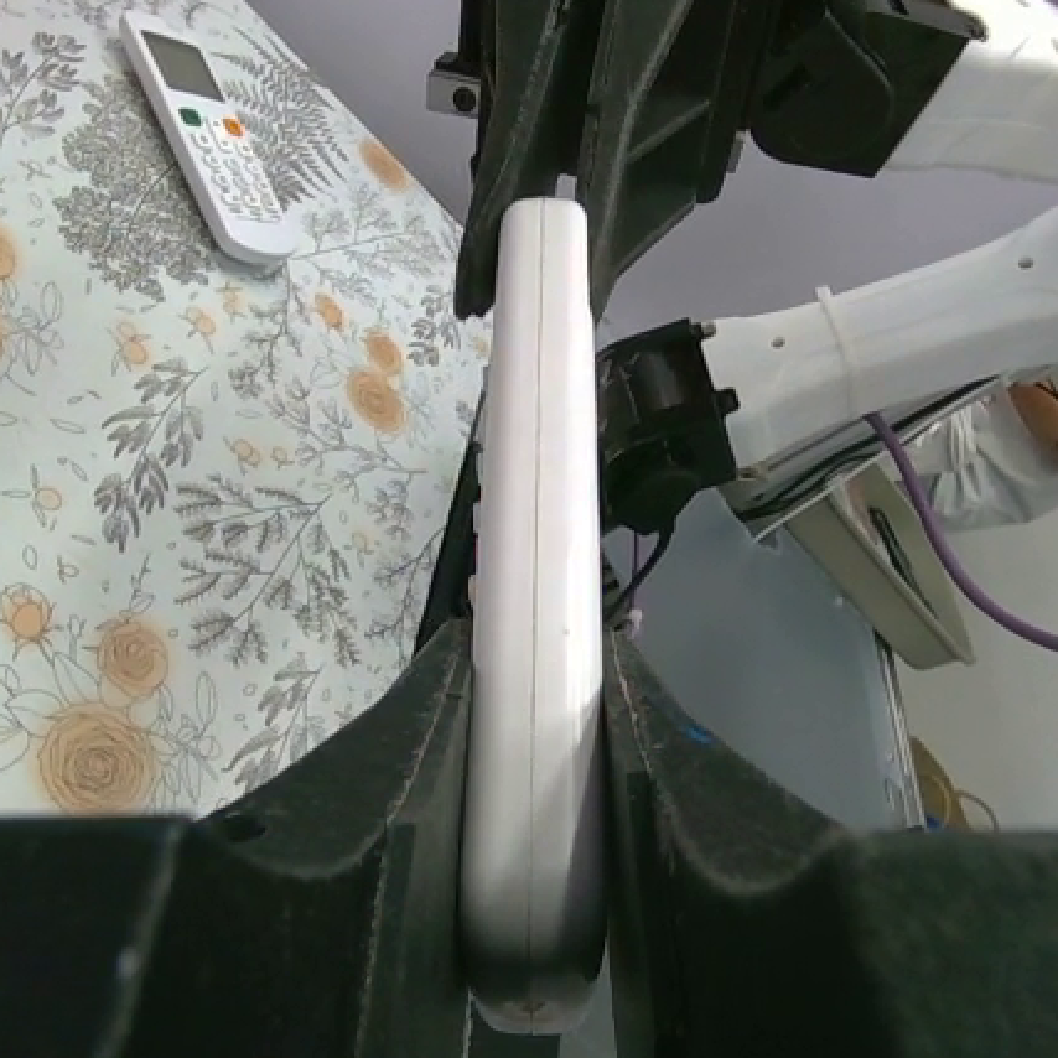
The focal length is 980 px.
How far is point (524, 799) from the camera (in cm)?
10.7
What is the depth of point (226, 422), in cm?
43.1
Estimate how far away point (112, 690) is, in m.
0.33
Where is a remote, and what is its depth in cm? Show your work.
Location: (211, 147)
Edge pixels: (143, 13), (271, 265)
Apparent size = √((271 − 143)² + (265 − 13)²) = 283 px
Actual size ≈ 14.9 cm
Distance from the camera = focal length × actual size ÷ apparent size = 980 × 14.9 ÷ 283 = 51.6 cm
